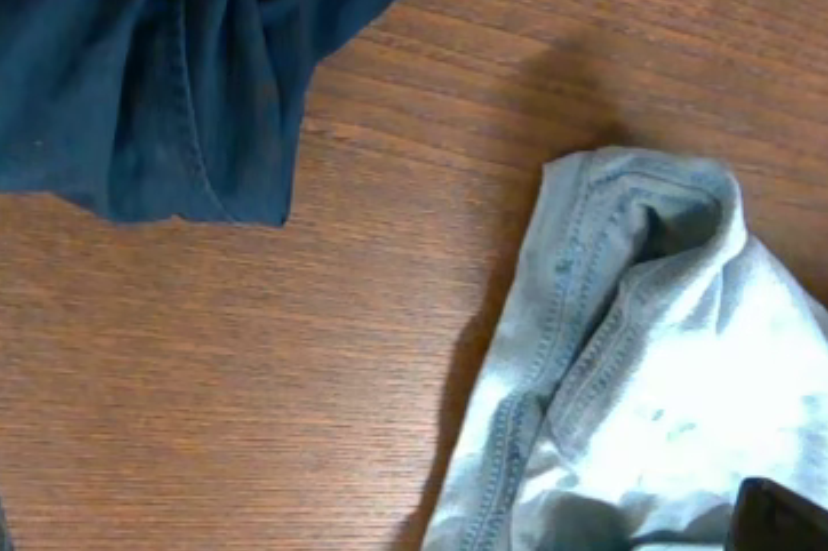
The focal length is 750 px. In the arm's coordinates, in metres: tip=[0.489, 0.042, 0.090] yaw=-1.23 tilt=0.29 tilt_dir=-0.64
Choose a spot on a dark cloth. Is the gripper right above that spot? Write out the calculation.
Dark cloth: pixel (53, 5)
Spot straight below the gripper: (276, 281)
Offset right in the image ≈ -0.040 m
Offset up in the image ≈ 0.064 m
Image right, in the arm's axes = (cos(yaw), sin(yaw)) = (cos(-1.23), sin(-1.23)) = (0.334, -0.942)
Image up, in the arm's axes = (-sin(yaw), cos(yaw)) = (0.942, 0.334)
Move = offset right · image right + offset up · image up = -0.040 · (0.334, -0.942) + 0.064 · (0.942, 0.334) = (0.047, 0.059) m
Goal = tip + move = (0.489, 0.042) + (0.047, 0.059) = (0.536, 0.101) m
Length of the move = √(0.047² + 0.059²) = 0.075 m
Lined up (within 0.02 m)? 0.075 ≥ 0.02, so no
